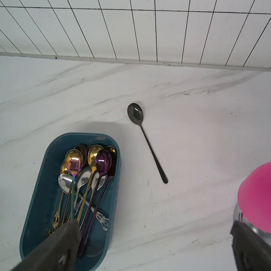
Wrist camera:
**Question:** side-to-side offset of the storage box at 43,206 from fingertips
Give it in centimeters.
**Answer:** 23.4 centimeters to the left

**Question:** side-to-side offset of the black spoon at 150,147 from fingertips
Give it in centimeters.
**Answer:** 1.4 centimeters to the left

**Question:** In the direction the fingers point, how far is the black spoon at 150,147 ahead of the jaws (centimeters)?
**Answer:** About 30.0 centimeters

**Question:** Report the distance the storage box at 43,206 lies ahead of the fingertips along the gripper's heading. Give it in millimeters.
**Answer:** About 188 millimeters

